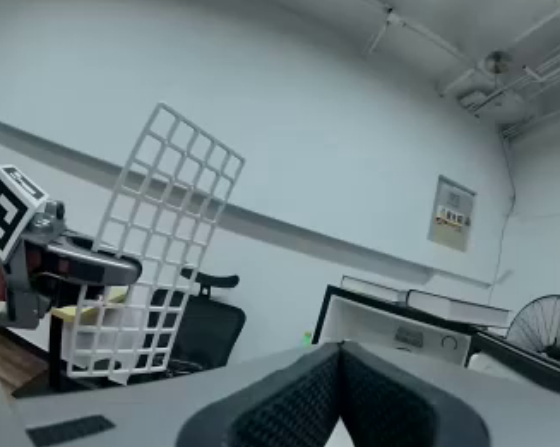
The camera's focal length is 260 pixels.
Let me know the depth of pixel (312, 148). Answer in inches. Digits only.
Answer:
64.1
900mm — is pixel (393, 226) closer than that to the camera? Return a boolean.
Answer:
false
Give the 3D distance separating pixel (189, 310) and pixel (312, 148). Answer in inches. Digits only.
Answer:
48.1
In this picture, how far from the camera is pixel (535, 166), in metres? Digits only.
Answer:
1.548
